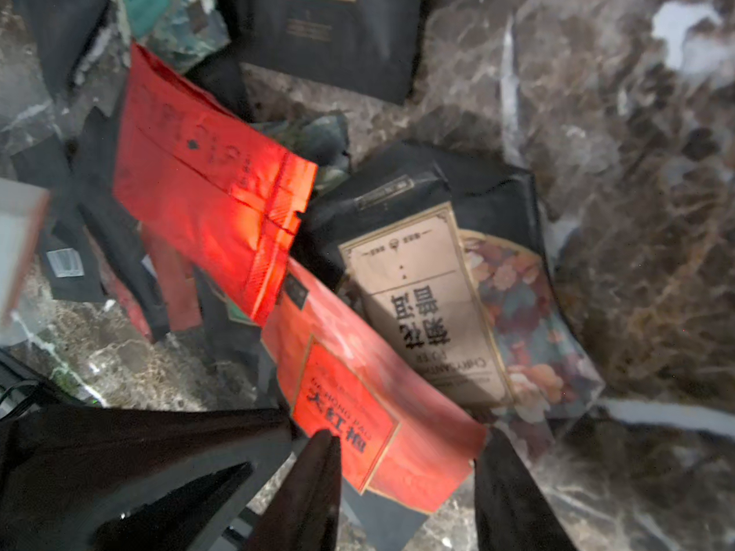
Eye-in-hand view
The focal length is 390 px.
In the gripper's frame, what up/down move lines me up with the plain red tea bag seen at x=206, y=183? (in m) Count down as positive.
-0.043

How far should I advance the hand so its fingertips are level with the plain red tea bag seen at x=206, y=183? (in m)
0.049

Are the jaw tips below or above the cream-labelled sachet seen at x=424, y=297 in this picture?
Below

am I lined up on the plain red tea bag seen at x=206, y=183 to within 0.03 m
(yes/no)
No

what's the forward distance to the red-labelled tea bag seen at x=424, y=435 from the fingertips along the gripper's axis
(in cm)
0.6

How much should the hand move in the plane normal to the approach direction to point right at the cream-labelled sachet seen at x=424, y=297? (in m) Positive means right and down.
(0.005, -0.025)

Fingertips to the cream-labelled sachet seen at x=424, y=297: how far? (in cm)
3.3

